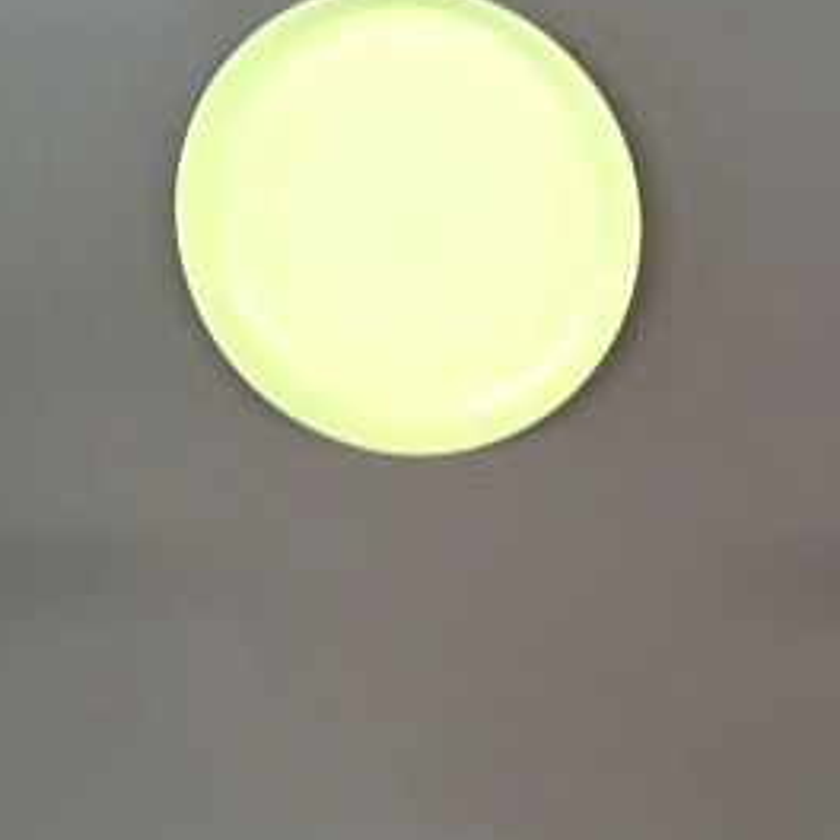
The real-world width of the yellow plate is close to 18 centimeters.
